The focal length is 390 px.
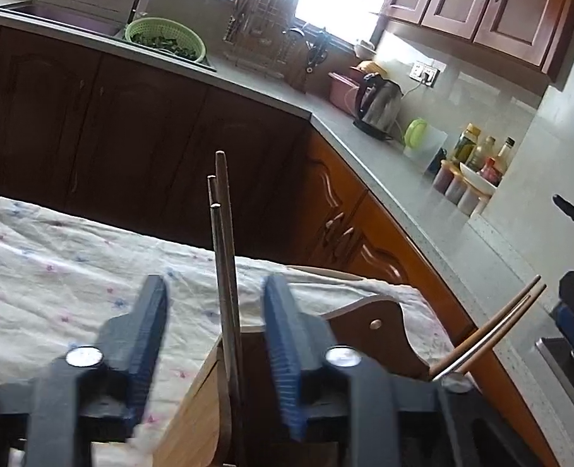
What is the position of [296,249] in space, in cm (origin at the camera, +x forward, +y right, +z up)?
(120.1, 3.0, -5.0)

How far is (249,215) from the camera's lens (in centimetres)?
143.5

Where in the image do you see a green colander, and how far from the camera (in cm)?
(165,30), 127.7 cm

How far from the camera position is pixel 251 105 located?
120.5 centimetres

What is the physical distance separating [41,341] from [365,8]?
5.951 ft

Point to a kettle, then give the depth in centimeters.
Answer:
(379, 103), 140.4 centimeters

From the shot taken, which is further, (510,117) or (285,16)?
(285,16)

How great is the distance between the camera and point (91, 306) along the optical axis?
1.038ft

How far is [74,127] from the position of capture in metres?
1.08

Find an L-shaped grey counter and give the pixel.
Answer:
(388, 163)

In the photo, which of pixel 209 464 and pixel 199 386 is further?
pixel 199 386

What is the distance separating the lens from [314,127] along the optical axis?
4.081 ft

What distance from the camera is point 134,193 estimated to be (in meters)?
1.27

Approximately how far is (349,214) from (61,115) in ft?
3.03

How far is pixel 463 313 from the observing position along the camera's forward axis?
25.09 inches

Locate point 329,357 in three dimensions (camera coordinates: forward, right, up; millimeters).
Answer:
(89, 11, -29)

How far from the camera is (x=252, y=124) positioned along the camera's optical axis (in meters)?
1.24

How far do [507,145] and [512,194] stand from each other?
12.89 inches

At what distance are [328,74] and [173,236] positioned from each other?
100.0cm

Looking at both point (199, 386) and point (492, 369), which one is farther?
point (492, 369)

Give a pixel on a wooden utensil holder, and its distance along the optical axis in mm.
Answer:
[192,454], 165 mm
